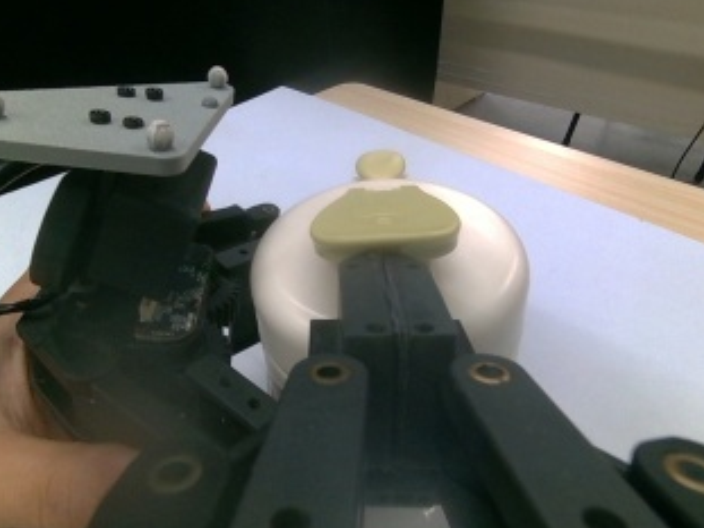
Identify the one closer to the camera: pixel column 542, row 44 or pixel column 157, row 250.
pixel column 157, row 250
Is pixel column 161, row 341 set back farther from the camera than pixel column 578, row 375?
nope
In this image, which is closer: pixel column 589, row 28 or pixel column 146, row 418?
pixel column 146, row 418
